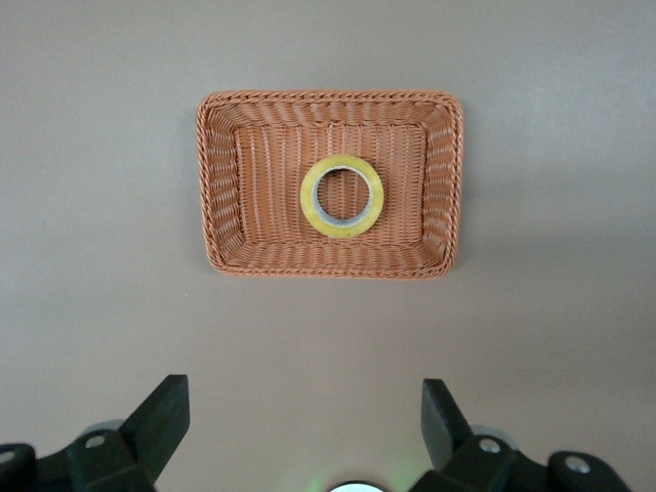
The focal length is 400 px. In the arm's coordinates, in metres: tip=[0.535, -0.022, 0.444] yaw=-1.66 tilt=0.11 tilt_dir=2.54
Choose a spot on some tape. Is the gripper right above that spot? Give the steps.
Tape: at (335, 228)
Going straight down, the gripper lands at: (340, 236)
Offset right in the image ≈ -0.006 m
Offset up in the image ≈ 0.020 m
Image right, in the arm's axes = (cos(yaw), sin(yaw)) = (cos(-1.66), sin(-1.66)) = (-0.089, -0.996)
Image up, in the arm's axes = (-sin(yaw), cos(yaw)) = (0.996, -0.089)
Move = offset right · image right + offset up · image up = -0.006 · (-0.089, -0.996) + 0.020 · (0.996, -0.089) = (0.020, 0.004) m
New position = tip + move = (0.535, -0.022) + (0.020, 0.004) = (0.555, -0.018) m
Distance to move = √(0.020² + 0.004²) = 0.02040 m
Lined up (within 0.02 m)? 0.02040 ≥ 0.02, so no
